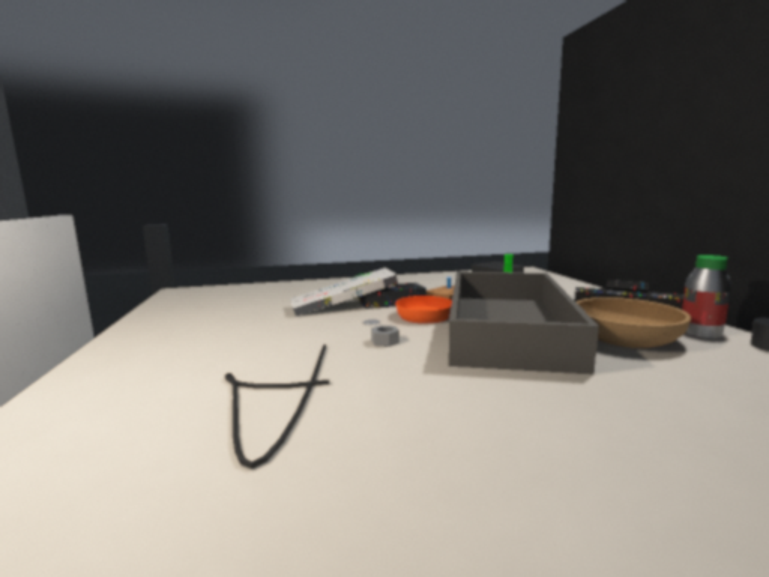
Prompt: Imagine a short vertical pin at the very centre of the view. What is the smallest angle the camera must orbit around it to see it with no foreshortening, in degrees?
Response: 13

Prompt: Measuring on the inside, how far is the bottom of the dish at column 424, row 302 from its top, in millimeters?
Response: 16

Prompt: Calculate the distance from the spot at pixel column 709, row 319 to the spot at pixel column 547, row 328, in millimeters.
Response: 254

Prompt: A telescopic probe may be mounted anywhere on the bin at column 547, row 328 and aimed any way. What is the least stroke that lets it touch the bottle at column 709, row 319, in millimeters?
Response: 147

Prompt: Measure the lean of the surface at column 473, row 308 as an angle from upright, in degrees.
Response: 90

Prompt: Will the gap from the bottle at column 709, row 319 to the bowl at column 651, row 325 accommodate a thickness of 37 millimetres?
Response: no

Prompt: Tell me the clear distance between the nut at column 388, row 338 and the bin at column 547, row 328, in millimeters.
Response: 63

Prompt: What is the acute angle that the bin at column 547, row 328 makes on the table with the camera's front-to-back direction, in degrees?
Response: 11

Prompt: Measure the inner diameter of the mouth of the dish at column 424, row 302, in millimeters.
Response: 84

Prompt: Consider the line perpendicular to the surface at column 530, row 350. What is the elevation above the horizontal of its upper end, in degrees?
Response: 0

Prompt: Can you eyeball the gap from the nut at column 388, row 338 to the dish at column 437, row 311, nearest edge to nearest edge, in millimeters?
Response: 63

